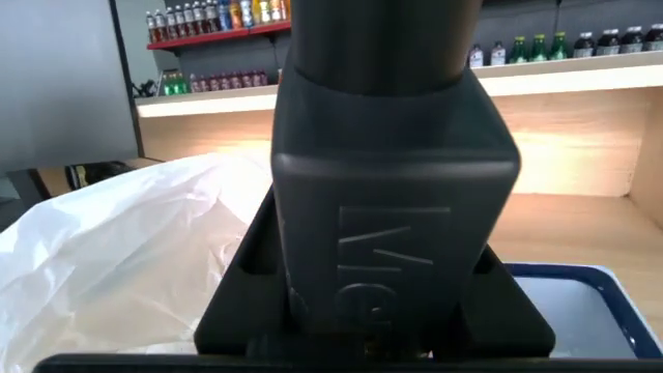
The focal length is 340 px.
Input: Tell me the distance from the camera to the point at x=68, y=182.
Output: 48.4 cm
Input: Tell me the distance from the camera to the point at x=109, y=315.
Output: 30.0 cm
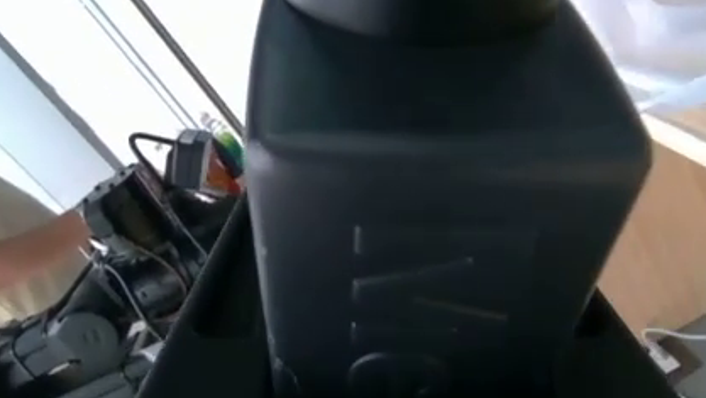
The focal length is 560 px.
Input: Tell me the distance from the camera to the point at x=115, y=320.
Output: 48.4 cm
Input: Tell me the distance from the camera to the point at x=693, y=254.
Output: 118.8 cm
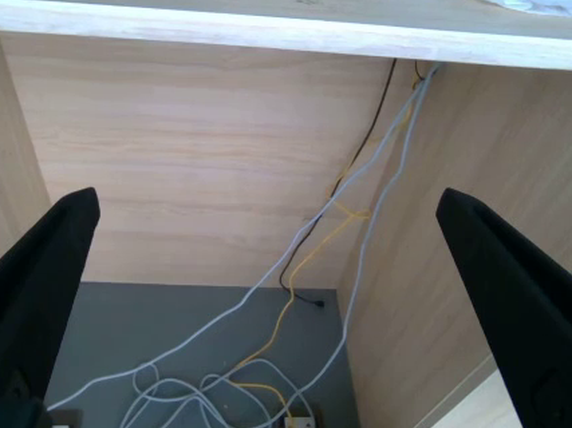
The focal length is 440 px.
Input: Tell me the distance from the camera to the point at x=423, y=421.
Output: 76.0 cm
Input: Tell me the distance from the camera to the point at x=115, y=253.
Output: 106.5 cm
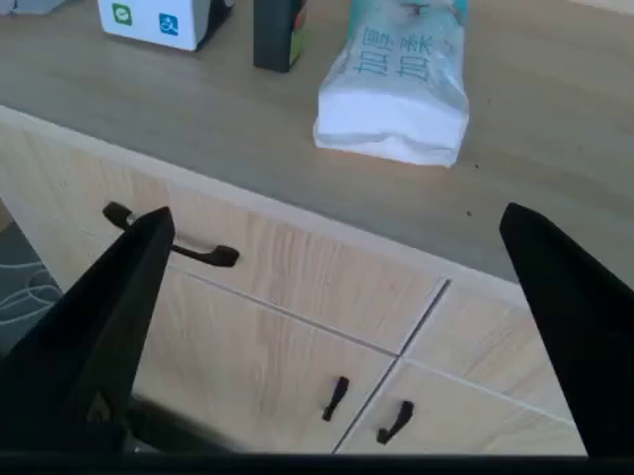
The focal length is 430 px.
Input: Tell me the distance from the camera to the point at x=412, y=210.
Output: 32.8 cm
Input: Tell me the distance from the camera to the point at x=168, y=147.
Output: 34.5 cm
